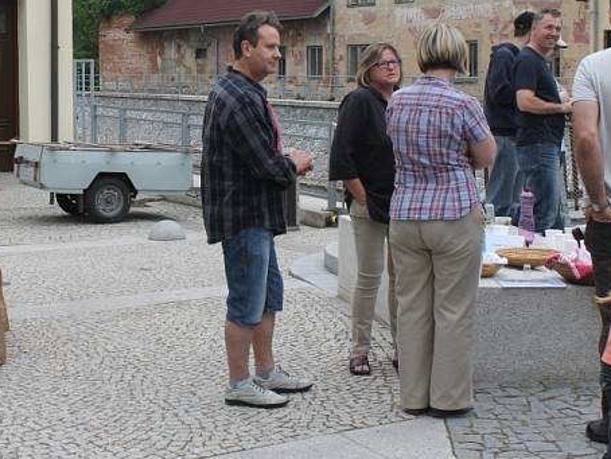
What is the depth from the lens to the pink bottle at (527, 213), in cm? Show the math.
Opposite edges: (525, 188), (527, 246)
Actual size across the line of sight ≈ 36.7 cm
Size in the image = sqrt((527 - 525)^2 + (246 - 188)^2) = 58 px
Focal length ≈ 1220 px
Depth = focal length * actual size / size in the image = 1220 * 36.7 / 58 = 772.0 cm
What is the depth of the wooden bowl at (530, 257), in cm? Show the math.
Opposite edges: (498, 255), (558, 253)
Actual size across the line of sight ≈ 33.1 cm
Size in the image = sqrt((558 - 498)^2 + (255 - 253)^2) = 60 px
Depth = focal length * actual size / size in the image = 1220 * 33.1 / 60 = 673.0 cm
